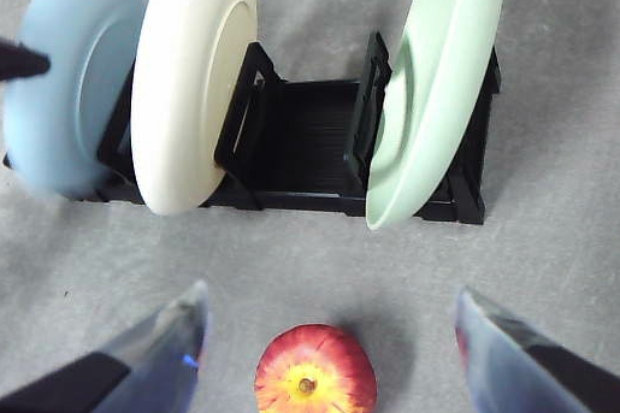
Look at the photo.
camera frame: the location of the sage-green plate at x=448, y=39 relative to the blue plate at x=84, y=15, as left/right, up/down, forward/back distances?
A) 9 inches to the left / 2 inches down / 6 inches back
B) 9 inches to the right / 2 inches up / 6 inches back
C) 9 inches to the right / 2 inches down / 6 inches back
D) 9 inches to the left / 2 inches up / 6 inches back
C
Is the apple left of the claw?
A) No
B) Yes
B
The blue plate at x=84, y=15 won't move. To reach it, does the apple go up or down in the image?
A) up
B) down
A
